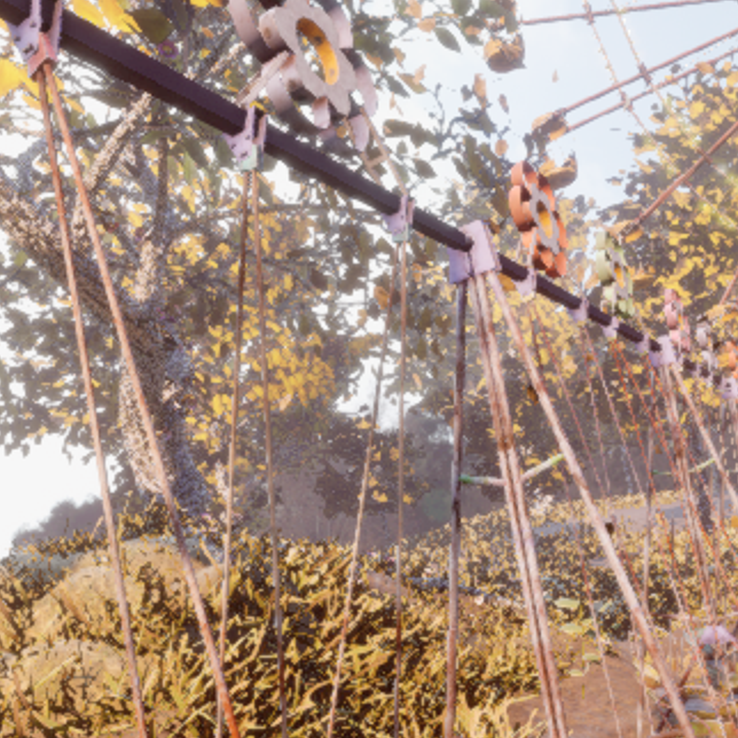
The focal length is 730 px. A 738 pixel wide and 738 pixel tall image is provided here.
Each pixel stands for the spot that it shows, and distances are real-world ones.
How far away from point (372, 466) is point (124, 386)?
3614 centimetres

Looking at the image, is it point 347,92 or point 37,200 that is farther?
point 37,200

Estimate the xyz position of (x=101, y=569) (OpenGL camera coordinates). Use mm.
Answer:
(-4790, -3784, -13930)

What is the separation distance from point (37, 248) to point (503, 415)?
13.2m

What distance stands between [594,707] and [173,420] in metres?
15.0

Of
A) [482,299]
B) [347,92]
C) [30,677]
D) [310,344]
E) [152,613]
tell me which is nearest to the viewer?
[347,92]

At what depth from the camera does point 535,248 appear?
7366 mm

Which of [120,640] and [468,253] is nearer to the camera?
[468,253]

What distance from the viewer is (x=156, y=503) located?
21.6 metres

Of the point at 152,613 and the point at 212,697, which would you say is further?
the point at 152,613

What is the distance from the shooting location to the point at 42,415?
165ft

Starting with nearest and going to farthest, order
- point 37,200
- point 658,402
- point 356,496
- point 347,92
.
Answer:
point 347,92 < point 37,200 < point 658,402 < point 356,496

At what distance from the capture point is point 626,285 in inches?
391

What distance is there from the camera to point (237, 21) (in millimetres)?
4595

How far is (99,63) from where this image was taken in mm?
3656

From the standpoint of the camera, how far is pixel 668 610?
24.4 m

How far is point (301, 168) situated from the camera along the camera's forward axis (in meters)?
4.65

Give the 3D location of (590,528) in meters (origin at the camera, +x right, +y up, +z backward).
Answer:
(16.78, -12.07, -52.37)

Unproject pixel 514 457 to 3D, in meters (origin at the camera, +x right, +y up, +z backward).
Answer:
(1.18, -0.72, -5.73)

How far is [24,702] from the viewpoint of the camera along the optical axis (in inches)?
383

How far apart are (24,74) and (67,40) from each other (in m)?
19.9

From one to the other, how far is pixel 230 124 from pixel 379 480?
161 ft

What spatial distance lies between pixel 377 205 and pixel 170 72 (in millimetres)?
1665
